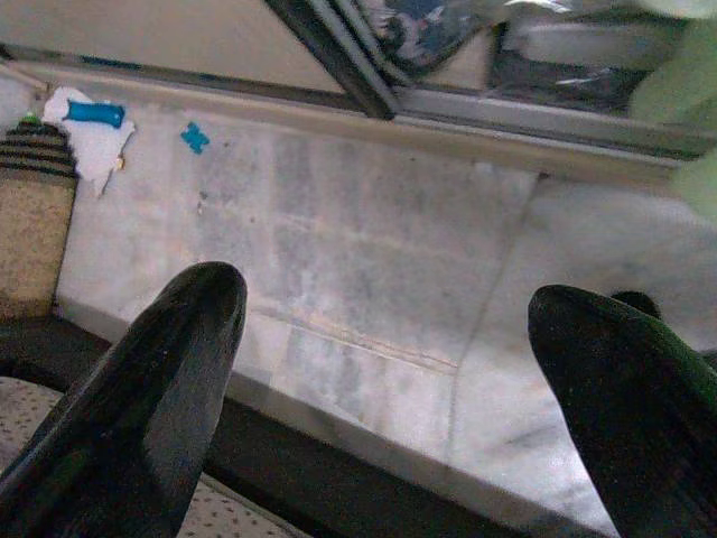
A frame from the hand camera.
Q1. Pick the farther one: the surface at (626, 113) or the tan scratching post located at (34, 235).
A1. the tan scratching post located at (34, 235)

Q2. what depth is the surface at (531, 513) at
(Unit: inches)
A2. 24.1 in

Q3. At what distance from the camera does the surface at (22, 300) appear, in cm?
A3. 85.5 cm

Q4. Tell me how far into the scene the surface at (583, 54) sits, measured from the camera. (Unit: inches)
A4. 19.2 in

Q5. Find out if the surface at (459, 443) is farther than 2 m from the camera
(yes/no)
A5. no

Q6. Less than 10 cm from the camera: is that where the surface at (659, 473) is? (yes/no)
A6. yes

